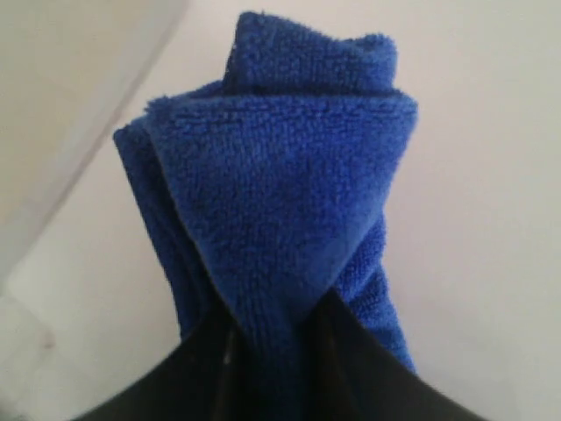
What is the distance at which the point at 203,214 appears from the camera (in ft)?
0.282

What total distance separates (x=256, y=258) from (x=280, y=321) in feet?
0.043

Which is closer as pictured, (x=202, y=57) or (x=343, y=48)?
(x=343, y=48)

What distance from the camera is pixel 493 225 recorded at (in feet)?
0.480

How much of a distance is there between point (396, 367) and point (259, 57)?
0.064m

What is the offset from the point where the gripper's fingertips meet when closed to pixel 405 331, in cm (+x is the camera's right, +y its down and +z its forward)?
(4.2, 1.4, 2.3)

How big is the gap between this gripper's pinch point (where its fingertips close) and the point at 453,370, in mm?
63

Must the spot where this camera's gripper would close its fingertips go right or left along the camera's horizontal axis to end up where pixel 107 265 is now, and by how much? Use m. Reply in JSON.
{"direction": "left", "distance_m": 0.066}

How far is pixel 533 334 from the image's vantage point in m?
0.137

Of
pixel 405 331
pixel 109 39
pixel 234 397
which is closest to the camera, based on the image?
pixel 234 397

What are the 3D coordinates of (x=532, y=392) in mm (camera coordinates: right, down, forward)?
(77, 61, 133)

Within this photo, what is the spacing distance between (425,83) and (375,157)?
0.277 ft

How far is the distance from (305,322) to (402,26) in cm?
12.4

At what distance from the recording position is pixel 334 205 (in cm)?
8.8

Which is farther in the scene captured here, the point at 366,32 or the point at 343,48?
the point at 366,32

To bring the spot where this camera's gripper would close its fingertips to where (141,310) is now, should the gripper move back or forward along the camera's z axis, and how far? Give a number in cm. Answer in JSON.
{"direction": "forward", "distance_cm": 4.1}

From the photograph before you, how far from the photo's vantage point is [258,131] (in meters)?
0.085

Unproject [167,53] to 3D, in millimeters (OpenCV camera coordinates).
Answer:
(-47, -59, 184)

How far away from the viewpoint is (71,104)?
0.187 meters

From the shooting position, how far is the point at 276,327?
3.32 inches

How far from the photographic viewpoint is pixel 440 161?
15.4 cm

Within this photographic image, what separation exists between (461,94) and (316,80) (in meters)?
0.090

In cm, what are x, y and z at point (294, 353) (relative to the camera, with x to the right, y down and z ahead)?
(0.3, 3.2, 8.6)

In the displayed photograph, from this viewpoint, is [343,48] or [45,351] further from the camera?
[45,351]

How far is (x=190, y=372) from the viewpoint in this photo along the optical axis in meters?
0.072

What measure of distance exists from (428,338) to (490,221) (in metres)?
0.045

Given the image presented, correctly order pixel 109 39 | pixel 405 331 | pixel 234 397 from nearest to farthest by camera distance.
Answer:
1. pixel 234 397
2. pixel 405 331
3. pixel 109 39
